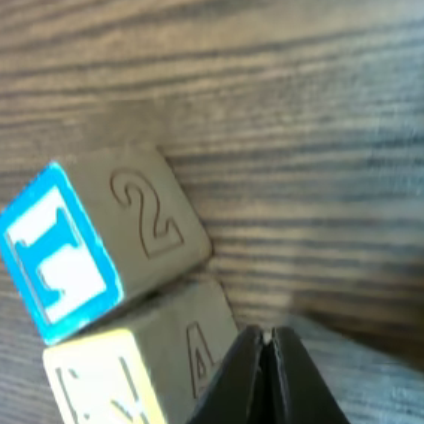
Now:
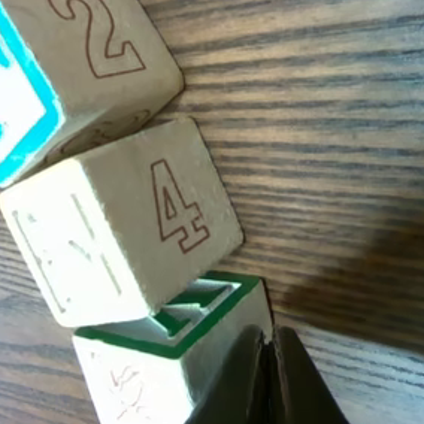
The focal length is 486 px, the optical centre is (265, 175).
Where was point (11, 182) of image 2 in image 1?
[59, 341]
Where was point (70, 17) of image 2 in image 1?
[128, 203]
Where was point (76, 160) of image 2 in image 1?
[129, 330]
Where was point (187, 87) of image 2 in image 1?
[215, 253]
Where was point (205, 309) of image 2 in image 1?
out of view
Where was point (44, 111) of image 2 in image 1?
[104, 287]
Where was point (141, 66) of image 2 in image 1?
[180, 240]
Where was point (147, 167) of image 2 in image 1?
[183, 331]
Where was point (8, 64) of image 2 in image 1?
[76, 245]
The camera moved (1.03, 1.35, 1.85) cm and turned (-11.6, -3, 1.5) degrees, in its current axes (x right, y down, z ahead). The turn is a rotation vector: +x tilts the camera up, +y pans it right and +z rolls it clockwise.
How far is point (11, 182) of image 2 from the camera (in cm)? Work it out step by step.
Match in image 1: (59, 341)
Lens distortion: small
Without the rotation = (59, 341) rotated by (11.6, 3, -1.5) degrees = (100, 239)
Disparity in x = 100 - 11 = 89 px
Pixels from centre = 100 - 265 = -165 px
Depth = (focal length * move right - pixels from centre * move ahead) / disparity = (486 * 1.03 - (-165) * 1.85) / 89 = (500.58 - (-305.25)) / 89 = 805.83 / 89 = 9.1 cm
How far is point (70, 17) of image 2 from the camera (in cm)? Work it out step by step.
Match in image 1: (128, 203)
Lens distortion: small
Without the rotation = (128, 203) rotated by (11.6, 3, -1.5) degrees = (154, 108)
Disparity in y = 108 - 17 = 91 px
Pixels from centre = 108 - 175 = -67 px
Depth = (focal length * move down - pixels from centre * move ahead) / disparity = (486 * 1.35 - (-67) * 1.85) / 91 = (656.1 - (-123.95)) / 91 = 780.05 / 91 = 8.6 cm
